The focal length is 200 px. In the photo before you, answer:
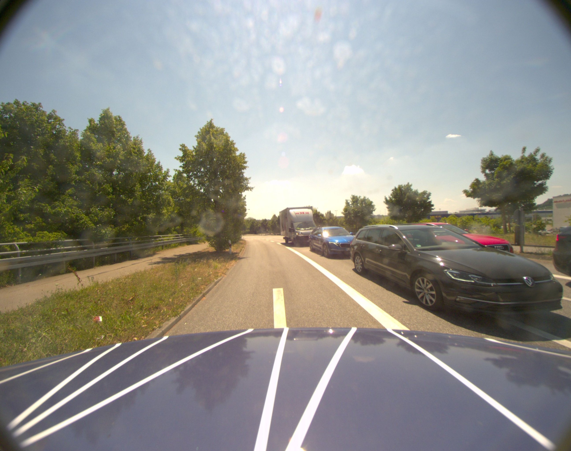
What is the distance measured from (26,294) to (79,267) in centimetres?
380

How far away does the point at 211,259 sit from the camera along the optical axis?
10.9 meters

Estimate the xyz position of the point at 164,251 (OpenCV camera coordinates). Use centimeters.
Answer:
(-907, 177, 1485)

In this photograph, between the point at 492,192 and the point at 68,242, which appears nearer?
the point at 68,242

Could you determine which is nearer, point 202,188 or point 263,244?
point 202,188

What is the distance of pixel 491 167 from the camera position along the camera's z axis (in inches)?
785

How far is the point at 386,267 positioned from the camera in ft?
14.7

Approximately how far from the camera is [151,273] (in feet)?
22.5

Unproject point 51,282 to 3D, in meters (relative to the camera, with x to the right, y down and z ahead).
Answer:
(-7.57, 1.78, 6.47)

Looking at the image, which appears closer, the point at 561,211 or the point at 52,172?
the point at 52,172

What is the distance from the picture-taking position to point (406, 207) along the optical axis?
111ft

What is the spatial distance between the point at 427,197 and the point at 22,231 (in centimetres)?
4120

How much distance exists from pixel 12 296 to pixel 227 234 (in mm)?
8742

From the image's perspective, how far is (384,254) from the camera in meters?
4.63

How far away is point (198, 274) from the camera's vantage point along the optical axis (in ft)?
22.5

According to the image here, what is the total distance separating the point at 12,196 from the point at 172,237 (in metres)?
11.1

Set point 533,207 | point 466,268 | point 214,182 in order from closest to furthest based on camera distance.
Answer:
point 466,268
point 214,182
point 533,207

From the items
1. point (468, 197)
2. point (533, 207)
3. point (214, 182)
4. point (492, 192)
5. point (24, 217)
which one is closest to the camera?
point (24, 217)

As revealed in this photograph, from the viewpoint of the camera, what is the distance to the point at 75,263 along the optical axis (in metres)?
7.76

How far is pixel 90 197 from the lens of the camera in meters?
9.25

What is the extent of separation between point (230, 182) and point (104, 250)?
722 cm

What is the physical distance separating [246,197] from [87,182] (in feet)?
50.8

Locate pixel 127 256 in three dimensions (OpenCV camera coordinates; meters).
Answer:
(-9.08, 1.62, 11.43)
